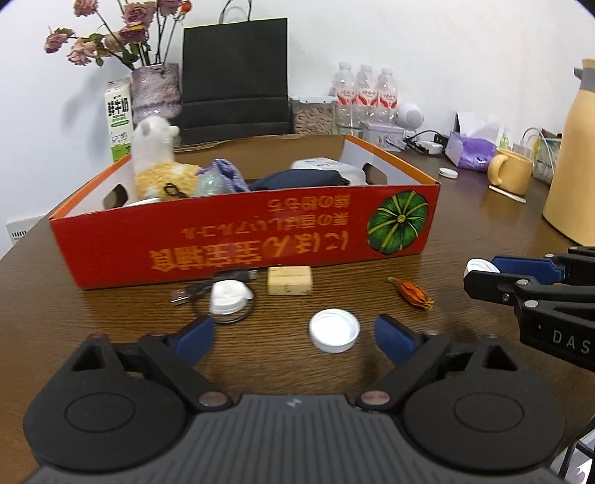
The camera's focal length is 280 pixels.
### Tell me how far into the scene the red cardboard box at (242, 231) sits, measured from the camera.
The distance between the camera and the red cardboard box at (242, 231) comes out to 0.195 m.

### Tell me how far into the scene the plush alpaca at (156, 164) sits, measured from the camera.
The distance between the camera and the plush alpaca at (156, 164) comes out to 0.293 m.

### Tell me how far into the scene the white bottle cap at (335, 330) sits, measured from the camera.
The distance between the camera and the white bottle cap at (335, 330) comes out to 0.162 m.

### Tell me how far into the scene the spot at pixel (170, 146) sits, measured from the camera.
The distance between the camera and the spot at pixel (170, 146) comes out to 0.300 m.

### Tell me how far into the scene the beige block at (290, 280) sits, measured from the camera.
The distance between the camera and the beige block at (290, 280) comes out to 0.199 m.

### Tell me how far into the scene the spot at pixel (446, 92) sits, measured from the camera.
The distance between the camera and the spot at pixel (446, 92) comes out to 0.683 m.

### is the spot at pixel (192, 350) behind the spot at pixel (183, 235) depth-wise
nope

